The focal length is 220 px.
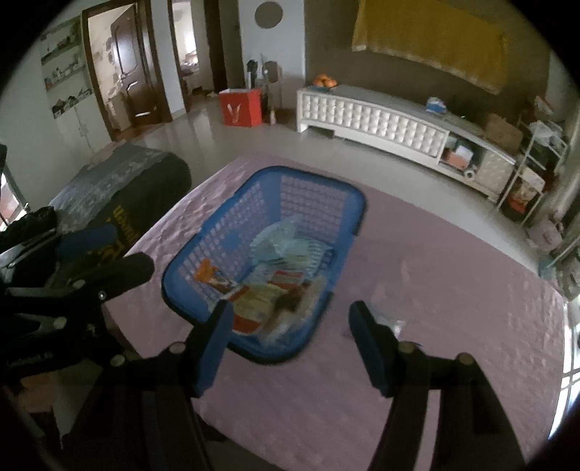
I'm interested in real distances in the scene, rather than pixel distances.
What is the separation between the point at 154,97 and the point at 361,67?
91.04 inches

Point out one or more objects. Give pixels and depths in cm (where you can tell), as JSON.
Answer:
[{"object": "small clear wrapper", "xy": [390, 324]}, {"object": "blurred brownish packet", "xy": [294, 308]}, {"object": "basket", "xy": [315, 181], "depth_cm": 31.6}, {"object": "orange packet", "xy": [214, 276], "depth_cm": 27.4}, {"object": "table", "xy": [453, 290], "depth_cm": 31.5}]

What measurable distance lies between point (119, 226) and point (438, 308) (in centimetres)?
83.4

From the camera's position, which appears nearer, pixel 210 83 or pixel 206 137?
pixel 206 137

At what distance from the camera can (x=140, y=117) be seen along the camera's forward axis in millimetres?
2171

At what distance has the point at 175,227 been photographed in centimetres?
42.7

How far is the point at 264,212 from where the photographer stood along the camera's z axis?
1.184 feet

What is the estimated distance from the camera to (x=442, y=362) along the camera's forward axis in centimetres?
6.4

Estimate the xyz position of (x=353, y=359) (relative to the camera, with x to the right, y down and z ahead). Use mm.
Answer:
(86, 154, 265)

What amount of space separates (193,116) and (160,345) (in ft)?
8.774

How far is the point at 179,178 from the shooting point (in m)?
0.709

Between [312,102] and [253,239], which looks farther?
[312,102]

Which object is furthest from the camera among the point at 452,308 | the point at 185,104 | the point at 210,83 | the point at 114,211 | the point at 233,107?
the point at 210,83

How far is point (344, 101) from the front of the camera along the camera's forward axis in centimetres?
123.8

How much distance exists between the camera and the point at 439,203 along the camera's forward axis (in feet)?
3.569

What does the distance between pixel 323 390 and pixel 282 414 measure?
6.3cm

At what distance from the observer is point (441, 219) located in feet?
1.381

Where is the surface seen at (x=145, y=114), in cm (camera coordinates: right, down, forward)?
(-192.5, -176.0, 210.4)
